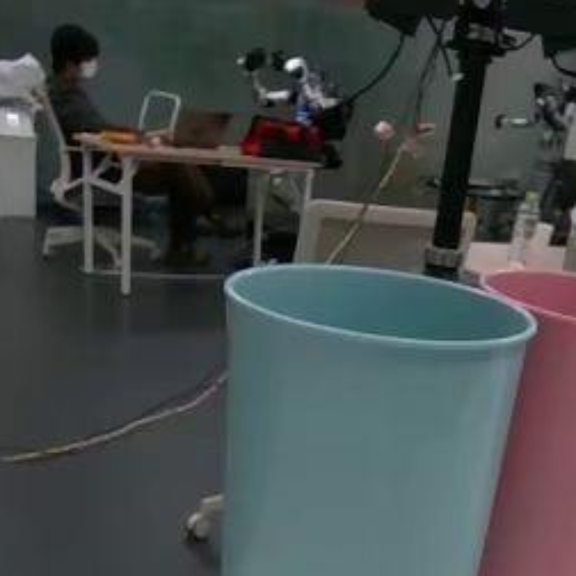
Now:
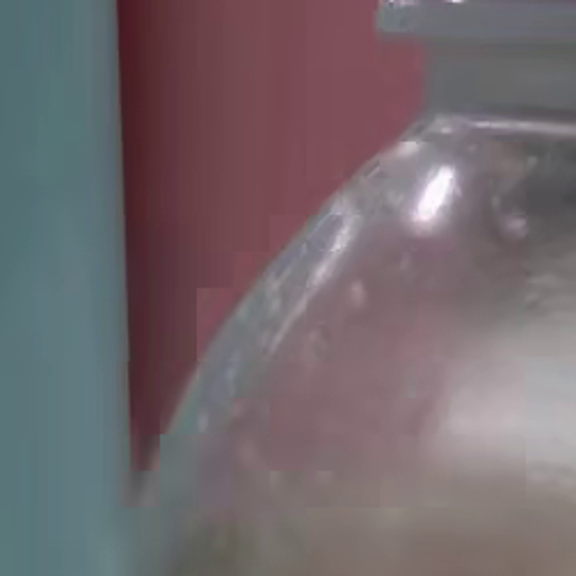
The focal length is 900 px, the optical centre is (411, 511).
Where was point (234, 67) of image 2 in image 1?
[572, 392]
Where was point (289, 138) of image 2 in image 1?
out of view
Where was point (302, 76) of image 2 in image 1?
out of view
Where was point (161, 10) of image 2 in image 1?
[536, 356]
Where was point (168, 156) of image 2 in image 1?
[522, 428]
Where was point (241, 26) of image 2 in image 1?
out of view
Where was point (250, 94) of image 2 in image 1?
out of view
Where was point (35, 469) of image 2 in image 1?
out of view
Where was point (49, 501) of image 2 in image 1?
out of view
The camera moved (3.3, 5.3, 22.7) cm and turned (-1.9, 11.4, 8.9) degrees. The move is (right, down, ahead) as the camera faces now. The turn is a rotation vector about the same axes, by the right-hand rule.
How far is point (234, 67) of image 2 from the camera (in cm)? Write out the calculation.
In image 1: (572, 392)
Lens distortion: small
With the camera's turn undone = (572, 392) rotated by (1.9, -11.4, -8.9) degrees = (370, 354)
Disparity in y = 354 - 67 = 287 px
Pixels from centre = 354 - 511 = -157 px
Depth = (focal length × move down - pixels from centre × move ahead) / disparity = (900 × 5.3 - (-157) × 22.7) / 287 = (4770 - (-3563.9)) / 287 = 8333.9 / 287 = 29.0 cm
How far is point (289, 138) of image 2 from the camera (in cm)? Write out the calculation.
In image 1: out of view, so can't triangulate
Depth ≈ 29.6 cm
